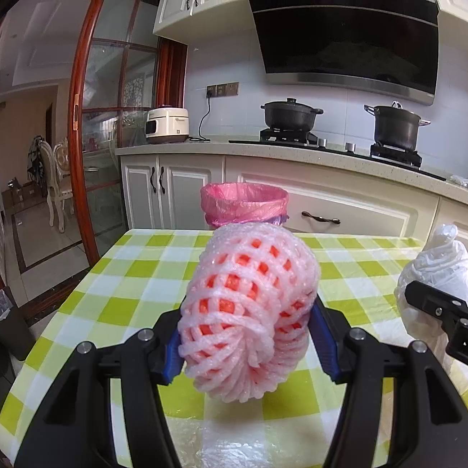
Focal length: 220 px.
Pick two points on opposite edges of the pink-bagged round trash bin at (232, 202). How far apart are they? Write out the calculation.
Real size ≈ 22.9 cm
Edge pixels: (201, 206), (287, 202)
Size in the image = √((287 - 201)² + (206 - 202)²) = 86 px
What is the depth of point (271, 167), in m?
0.706
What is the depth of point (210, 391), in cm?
8.6
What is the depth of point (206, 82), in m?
1.264
